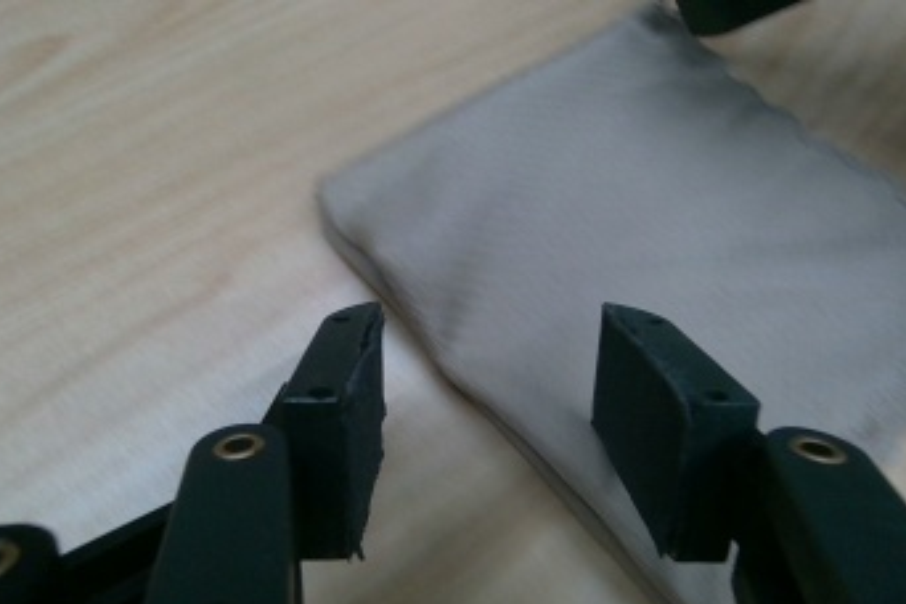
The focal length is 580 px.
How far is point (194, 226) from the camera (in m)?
0.135
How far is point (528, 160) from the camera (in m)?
0.150
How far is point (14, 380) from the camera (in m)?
0.116
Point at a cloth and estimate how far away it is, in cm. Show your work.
Location: (615, 184)
Edges: (476, 99), (861, 447)
Size in pixels = sqrt((861 - 476)^2 + (447 - 99)^2) = 519 px
Physical size ≈ 12.3 cm
Depth = focal length * physical size / size in pixels = 580 * 12.3 / 519 = 13.7 cm
